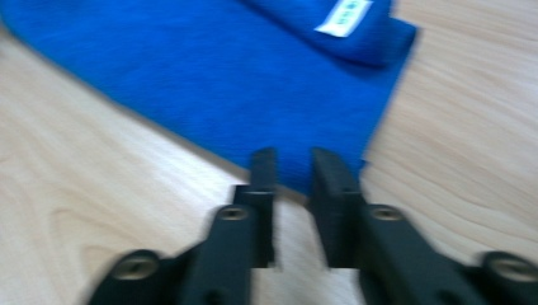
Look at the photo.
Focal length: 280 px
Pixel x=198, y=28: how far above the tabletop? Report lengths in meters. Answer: approx. 0.000 m
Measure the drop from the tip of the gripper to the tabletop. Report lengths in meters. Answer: approx. 0.030 m
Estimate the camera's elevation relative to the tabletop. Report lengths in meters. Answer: approx. 0.128 m
